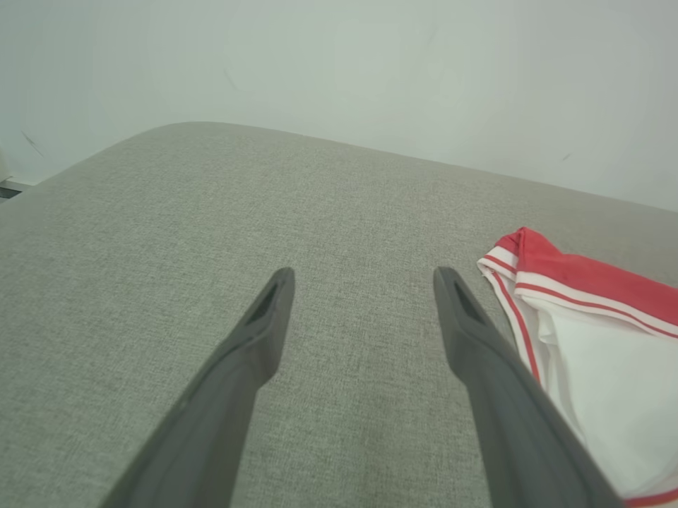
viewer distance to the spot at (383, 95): 0.569 meters
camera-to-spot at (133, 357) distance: 0.179 meters
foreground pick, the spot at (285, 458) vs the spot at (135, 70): The spot at (285, 458)
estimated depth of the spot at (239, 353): 0.077 meters
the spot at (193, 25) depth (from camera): 0.564 meters
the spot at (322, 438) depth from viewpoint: 0.156 meters
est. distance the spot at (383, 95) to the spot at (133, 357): 0.534 meters
